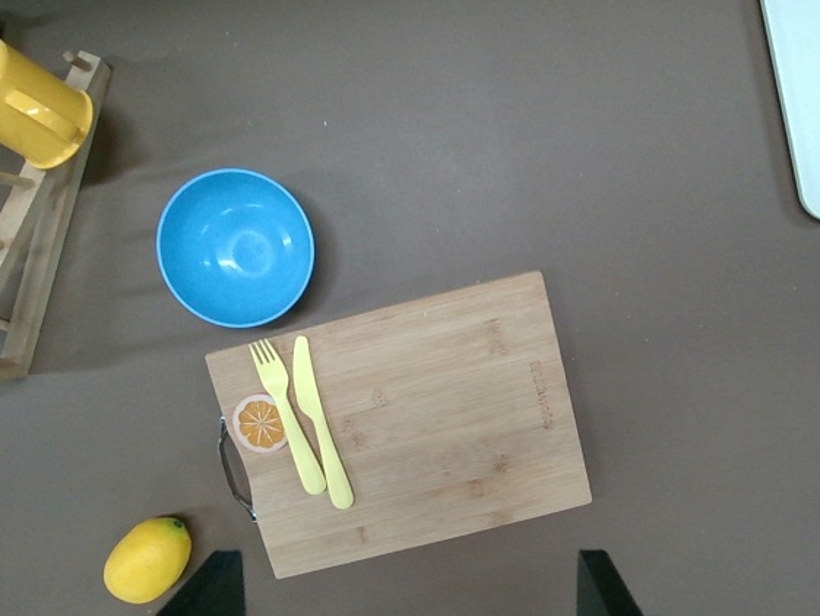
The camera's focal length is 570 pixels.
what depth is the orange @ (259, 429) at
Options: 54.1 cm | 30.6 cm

54.1 cm

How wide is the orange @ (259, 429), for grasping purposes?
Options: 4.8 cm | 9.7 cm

4.8 cm

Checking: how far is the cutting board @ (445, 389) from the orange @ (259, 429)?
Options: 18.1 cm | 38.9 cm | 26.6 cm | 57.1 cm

18.1 cm

